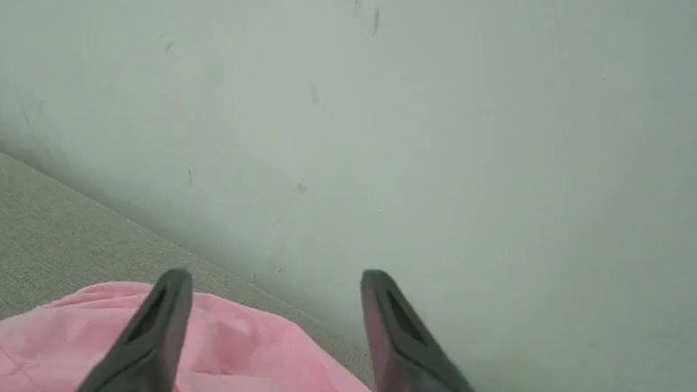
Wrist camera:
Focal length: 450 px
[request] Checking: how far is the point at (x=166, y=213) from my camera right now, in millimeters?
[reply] 478 millimeters
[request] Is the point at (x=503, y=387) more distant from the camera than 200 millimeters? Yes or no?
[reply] Yes
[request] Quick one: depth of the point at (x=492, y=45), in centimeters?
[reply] 30.9 centimeters
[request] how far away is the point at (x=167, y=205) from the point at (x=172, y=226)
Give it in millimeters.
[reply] 27 millimeters
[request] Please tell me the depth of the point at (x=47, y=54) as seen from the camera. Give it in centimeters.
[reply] 41.3 centimeters
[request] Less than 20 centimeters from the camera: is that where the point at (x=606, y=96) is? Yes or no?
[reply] No
